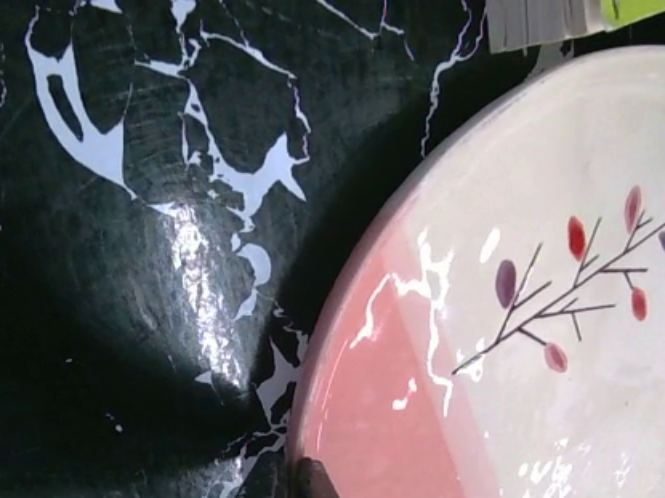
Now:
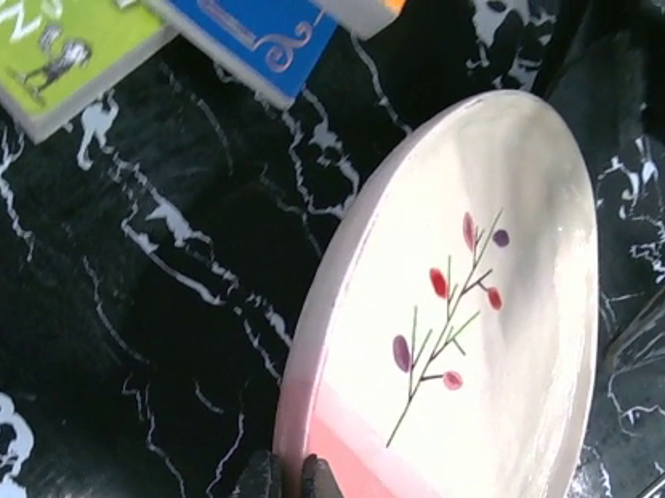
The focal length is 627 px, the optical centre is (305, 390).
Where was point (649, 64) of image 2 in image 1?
out of view
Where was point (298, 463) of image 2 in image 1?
moved
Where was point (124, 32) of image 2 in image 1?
out of view
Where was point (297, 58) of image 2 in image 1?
out of view
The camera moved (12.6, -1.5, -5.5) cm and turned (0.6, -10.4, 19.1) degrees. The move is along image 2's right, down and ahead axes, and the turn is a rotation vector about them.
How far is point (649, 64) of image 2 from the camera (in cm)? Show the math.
Same point in image 1: out of view, so can't triangulate
Estimated depth ≈ 23.4 cm
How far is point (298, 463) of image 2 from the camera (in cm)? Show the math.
Same point in image 1: it moved, so can't triangulate
Estimated depth ≈ 14.1 cm
